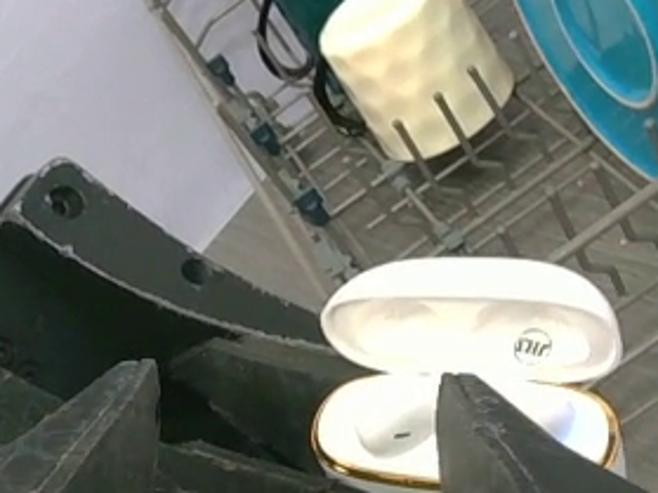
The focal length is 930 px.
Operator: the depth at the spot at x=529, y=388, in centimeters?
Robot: 15.2 cm
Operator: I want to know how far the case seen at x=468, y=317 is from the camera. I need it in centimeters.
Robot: 15.9 cm
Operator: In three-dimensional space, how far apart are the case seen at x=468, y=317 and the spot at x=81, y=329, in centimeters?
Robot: 8.6 cm
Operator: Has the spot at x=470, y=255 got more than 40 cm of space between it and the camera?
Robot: yes
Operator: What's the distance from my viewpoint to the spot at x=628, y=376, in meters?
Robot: 0.447 m
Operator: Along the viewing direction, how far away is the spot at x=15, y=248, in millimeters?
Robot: 191 mm
